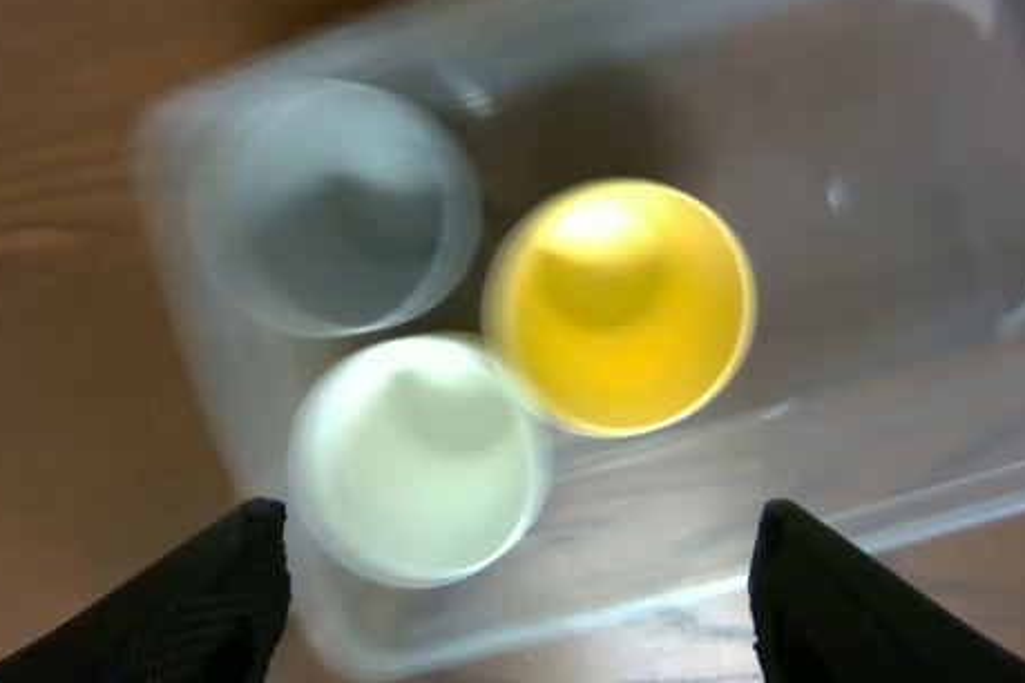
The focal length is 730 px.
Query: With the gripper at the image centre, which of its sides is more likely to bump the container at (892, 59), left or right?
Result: Right
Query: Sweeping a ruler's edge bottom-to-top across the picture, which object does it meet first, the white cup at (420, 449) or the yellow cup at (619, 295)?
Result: The white cup
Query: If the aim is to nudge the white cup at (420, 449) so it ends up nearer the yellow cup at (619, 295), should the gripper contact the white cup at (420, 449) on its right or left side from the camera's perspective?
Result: Left
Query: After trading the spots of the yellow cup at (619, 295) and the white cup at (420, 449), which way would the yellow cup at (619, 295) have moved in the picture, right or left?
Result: Left
